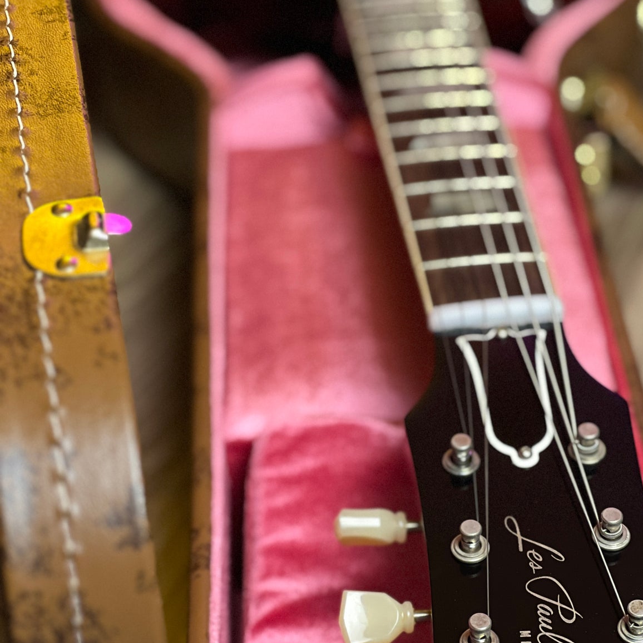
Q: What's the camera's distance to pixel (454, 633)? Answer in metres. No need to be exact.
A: Around 0.54 metres.
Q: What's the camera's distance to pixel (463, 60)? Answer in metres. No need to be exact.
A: Around 0.77 metres.
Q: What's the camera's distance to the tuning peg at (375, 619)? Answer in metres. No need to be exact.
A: Around 0.56 metres.
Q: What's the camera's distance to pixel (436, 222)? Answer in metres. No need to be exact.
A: Around 0.68 metres.
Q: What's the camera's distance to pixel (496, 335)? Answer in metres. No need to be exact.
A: Around 0.63 metres.
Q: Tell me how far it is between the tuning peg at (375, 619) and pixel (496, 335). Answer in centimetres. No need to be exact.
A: About 13 centimetres, straight-line.
